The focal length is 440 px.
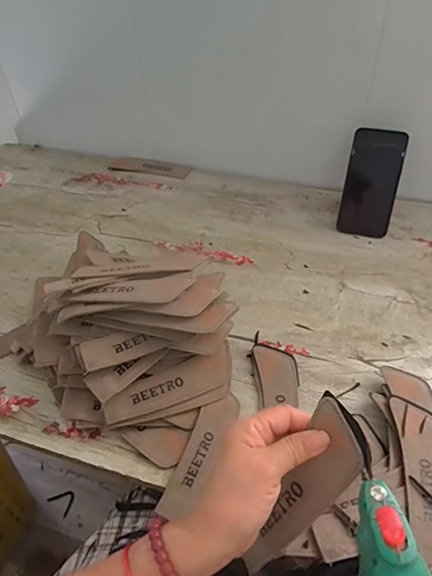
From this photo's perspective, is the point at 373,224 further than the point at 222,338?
Yes

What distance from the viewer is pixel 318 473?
1.066ft

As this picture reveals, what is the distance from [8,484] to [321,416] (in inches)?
31.78

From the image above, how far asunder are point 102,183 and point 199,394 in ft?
1.80

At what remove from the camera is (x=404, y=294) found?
2.174ft

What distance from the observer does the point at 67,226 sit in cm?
80.4

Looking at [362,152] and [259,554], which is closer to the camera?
[259,554]

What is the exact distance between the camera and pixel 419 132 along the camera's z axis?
724 mm

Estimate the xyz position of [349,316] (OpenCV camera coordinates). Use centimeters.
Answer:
(19.2, 4.0, 63.5)

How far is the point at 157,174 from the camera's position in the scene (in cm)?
91.6

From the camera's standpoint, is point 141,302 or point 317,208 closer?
point 141,302

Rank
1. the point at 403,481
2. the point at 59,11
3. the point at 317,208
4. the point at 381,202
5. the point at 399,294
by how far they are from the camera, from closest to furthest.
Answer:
the point at 403,481 < the point at 399,294 < the point at 381,202 < the point at 317,208 < the point at 59,11

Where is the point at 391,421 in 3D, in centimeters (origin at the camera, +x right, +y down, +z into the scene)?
(19.7, 15.0, 49.9)

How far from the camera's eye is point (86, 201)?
856mm

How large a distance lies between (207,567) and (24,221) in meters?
0.69

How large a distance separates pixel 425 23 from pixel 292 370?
0.53m

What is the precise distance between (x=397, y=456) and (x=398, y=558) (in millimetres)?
224

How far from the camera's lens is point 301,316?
63.8 centimetres

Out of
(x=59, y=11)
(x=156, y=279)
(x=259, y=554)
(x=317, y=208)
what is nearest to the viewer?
(x=259, y=554)

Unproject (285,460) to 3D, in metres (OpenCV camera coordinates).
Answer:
(0.049, 0.122, 0.312)

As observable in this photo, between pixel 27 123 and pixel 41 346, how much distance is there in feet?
2.18

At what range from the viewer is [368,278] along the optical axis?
68.6cm

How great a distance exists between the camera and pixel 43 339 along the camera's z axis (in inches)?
21.15
